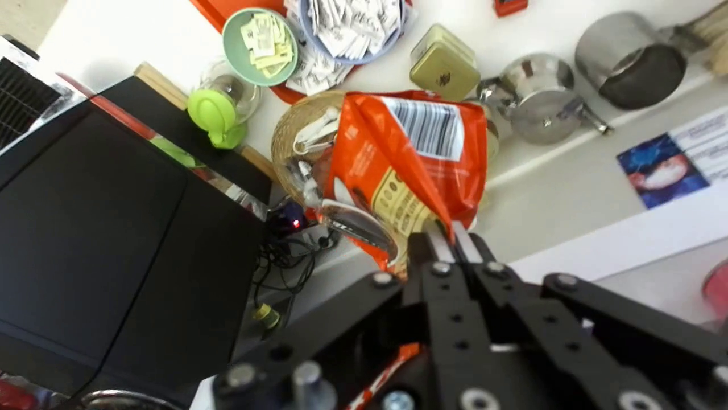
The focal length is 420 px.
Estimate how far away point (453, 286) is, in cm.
11.9
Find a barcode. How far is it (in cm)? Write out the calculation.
Location: (430, 121)
Edge pixels: (418, 152), (424, 101)
Apparent size = √((424 − 418)² + (152 − 101)²) = 51 px
Actual size ≈ 2.2 cm
Distance from the camera = focal length × actual size / apparent size = 420 × 2.2 / 51 = 18.1 cm
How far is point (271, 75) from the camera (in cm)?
68.9
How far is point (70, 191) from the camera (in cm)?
51.3
